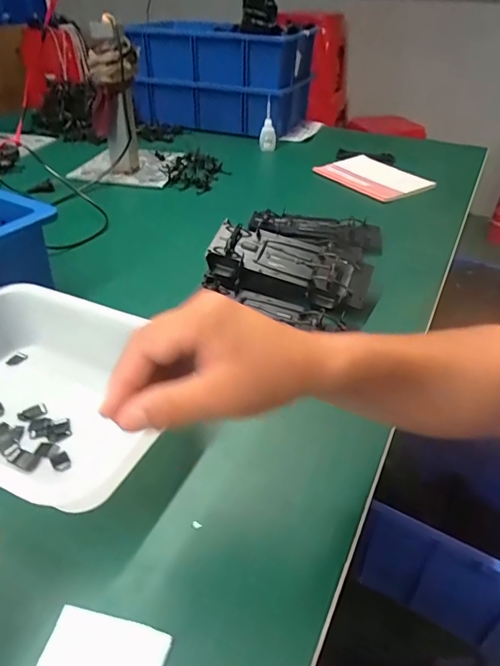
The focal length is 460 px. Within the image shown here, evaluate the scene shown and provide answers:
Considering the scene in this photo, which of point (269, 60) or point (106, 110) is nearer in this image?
point (106, 110)

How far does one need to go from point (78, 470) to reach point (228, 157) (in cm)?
76.5

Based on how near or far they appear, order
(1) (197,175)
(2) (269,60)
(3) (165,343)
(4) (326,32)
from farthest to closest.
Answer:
(4) (326,32)
(2) (269,60)
(1) (197,175)
(3) (165,343)

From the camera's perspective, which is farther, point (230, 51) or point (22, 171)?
point (230, 51)

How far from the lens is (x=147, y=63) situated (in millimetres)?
1139

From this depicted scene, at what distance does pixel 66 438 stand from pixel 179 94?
1025 mm

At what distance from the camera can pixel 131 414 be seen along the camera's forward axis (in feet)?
0.797

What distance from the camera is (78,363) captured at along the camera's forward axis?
1.496ft

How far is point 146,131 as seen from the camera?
1125mm

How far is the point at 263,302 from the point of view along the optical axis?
53.3 centimetres

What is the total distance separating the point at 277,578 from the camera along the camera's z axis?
1.046ft

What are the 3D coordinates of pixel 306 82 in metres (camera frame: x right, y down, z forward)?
(0.144, -0.636, 1.173)

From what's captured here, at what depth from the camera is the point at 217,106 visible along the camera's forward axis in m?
1.138

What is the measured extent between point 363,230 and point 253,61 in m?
0.606

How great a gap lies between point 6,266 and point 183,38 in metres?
0.855

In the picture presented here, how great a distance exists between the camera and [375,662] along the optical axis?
0.471 meters

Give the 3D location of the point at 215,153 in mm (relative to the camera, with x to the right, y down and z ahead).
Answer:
(-72, -377, 969)

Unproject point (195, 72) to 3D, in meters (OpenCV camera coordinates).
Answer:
(-0.129, -0.620, 1.098)

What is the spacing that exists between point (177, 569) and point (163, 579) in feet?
0.035

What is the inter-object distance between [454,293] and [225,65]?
0.867m

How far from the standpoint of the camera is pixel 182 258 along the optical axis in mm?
789

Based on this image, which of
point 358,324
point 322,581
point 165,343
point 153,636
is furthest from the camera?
point 358,324
